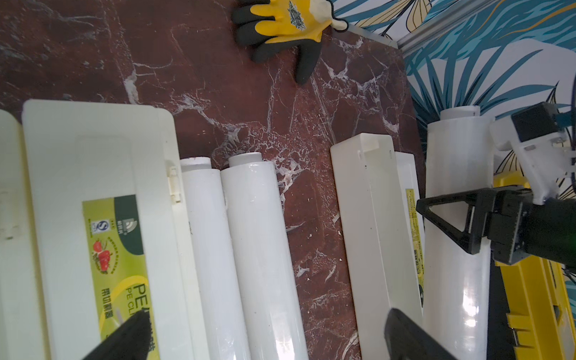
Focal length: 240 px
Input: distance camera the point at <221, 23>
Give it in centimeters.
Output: Maybe 32.9 cm.
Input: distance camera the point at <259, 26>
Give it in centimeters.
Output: Maybe 33.7 cm.
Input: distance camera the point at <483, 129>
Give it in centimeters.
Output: Maybe 29.7 cm.
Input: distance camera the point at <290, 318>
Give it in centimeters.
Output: Maybe 25.9 cm.
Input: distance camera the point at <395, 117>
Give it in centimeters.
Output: Maybe 58.8 cm.
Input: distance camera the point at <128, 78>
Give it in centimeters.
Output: Maybe 24.4 cm.
